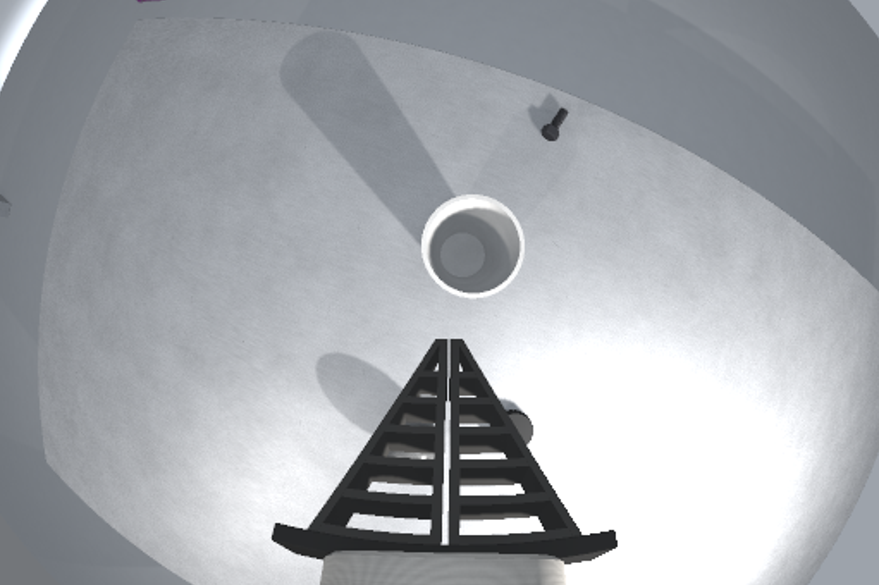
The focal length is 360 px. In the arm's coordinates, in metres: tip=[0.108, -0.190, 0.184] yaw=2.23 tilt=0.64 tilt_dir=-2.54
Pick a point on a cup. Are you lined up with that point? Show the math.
Cup: pixel (470, 248)
Spot straight below the gripper: (442, 309)
Offset right in the image ≈ 0.024 m
Offset up in the image ≈ 0.055 m
Image right, in the arm's axes = (cos(yaw), sin(yaw)) = (cos(2.23), sin(2.23)) = (-0.612, 0.790)
Image up, in the arm's axes = (-sin(yaw), cos(yaw)) = (-0.790, -0.612)
Move = offset right * image right + offset up * image up = 0.024 * (-0.612, 0.790) + 0.055 * (-0.790, -0.612) = (-0.058, -0.015) m
Target = tip + move = (0.108, -0.190) + (-0.058, -0.015) = (0.050, -0.205) m
Distance to move = sqrt((-0.058)^2 + (-0.015)^2) = 0.060 m
Lined up (within 0.02 m)? 0.060 >= 0.02, so no
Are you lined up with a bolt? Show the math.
Bolt: pixel (553, 129)
Spot straight below the gripper: (442, 309)
Offset right in the image ≈ 0.103 m
Offset up in the image ≈ 0.168 m
Image right, in the arm's axes = (cos(yaw), sin(yaw)) = (cos(2.23), sin(2.23)) = (-0.612, 0.790)
Image up, in the arm's axes = (-sin(yaw), cos(yaw)) = (-0.790, -0.612)
Move = offset right * image right + offset up * image up = 0.103 * (-0.612, 0.790) + 0.168 * (-0.790, -0.612) = (-0.196, -0.021) m
Target = tip + move = (0.108, -0.190) + (-0.196, -0.021) = (-0.088, -0.211) m
Distance to move = sqrt((-0.196)^2 + (-0.021)^2) = 0.197 m
Lined up (within 0.02 m)? 0.197 >= 0.02, so no
